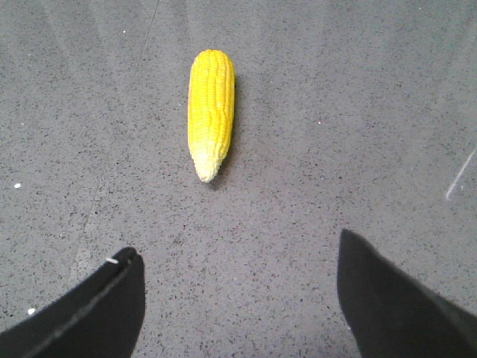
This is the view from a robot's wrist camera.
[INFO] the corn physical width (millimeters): 45
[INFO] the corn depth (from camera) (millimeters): 399
